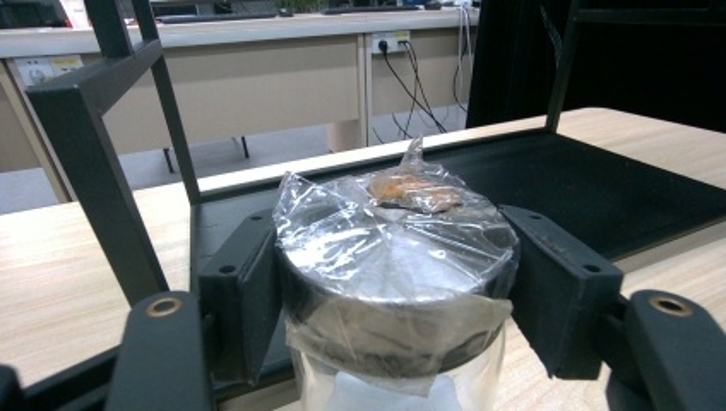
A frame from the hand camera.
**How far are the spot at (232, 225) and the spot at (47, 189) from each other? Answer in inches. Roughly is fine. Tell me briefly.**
distance from the spot at (232, 225) to the spot at (47, 189) is roughly 86 in

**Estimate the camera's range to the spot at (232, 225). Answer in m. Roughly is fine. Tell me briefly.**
The z-distance from the camera to the spot at (232, 225) is 0.27 m.

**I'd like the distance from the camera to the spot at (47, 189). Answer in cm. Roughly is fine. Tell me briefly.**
The depth of the spot at (47, 189) is 187 cm.

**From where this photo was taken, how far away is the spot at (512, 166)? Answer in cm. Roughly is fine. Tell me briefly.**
In this image, the depth of the spot at (512, 166) is roughly 35 cm.

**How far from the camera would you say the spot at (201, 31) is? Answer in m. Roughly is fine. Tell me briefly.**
The depth of the spot at (201, 31) is 1.30 m.

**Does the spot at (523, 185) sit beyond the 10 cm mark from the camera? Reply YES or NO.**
YES

